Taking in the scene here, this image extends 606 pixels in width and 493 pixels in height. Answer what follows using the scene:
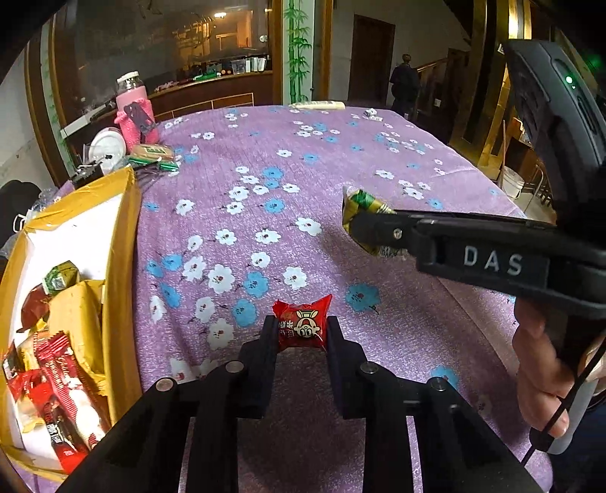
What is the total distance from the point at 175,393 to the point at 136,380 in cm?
8.2

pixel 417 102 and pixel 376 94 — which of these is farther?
pixel 376 94

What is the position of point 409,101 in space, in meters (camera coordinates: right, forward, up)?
(1.476, 2.315, 2.148)

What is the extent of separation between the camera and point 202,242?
7.73 inches

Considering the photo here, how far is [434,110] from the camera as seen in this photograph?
7.215ft

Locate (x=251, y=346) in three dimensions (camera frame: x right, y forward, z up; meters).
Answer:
(-0.021, 0.095, -0.036)

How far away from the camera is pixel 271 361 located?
8.9 cm

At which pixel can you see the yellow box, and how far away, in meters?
[121,242], 0.154 meters

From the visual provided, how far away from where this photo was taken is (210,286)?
0.544ft

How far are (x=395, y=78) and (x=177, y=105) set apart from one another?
2.737 metres

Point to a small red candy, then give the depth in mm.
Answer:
(302, 322), 110 mm

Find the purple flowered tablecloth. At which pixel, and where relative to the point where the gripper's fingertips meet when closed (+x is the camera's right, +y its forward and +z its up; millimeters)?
(264, 182), offset (-41, 138, 131)

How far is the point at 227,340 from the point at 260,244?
91 mm

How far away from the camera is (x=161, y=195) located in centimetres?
24.8

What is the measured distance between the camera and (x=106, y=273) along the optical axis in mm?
119

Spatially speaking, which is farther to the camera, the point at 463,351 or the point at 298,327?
the point at 463,351

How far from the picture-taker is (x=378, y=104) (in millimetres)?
3521

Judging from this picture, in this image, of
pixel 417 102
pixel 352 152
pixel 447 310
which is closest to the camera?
pixel 447 310

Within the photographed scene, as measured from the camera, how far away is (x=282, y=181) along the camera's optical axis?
27.0cm
